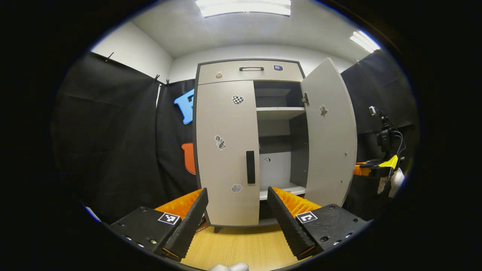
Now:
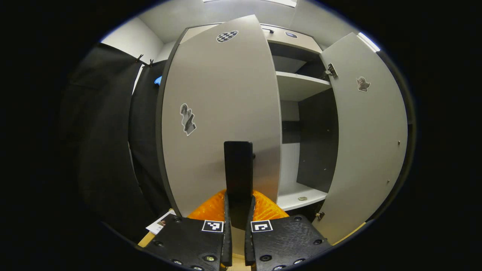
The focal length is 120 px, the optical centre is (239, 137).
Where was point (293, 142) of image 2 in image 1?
[286, 151]
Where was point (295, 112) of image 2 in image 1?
[287, 128]
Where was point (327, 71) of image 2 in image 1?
[303, 99]
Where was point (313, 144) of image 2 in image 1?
[300, 153]
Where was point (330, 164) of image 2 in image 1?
[306, 167]
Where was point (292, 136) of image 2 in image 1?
[284, 147]
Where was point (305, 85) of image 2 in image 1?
[287, 112]
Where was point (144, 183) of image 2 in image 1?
[167, 185]
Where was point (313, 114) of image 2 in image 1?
[297, 131]
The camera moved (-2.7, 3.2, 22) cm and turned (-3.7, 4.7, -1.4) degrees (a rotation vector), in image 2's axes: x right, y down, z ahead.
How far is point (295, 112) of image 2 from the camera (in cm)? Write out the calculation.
Same point in image 1: (287, 128)
Lens distortion: too large to triangulate
Depth ≈ 52.4 cm
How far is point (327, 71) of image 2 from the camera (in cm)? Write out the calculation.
Same point in image 1: (303, 99)
Lens distortion: too large to triangulate
Depth ≈ 25.2 cm
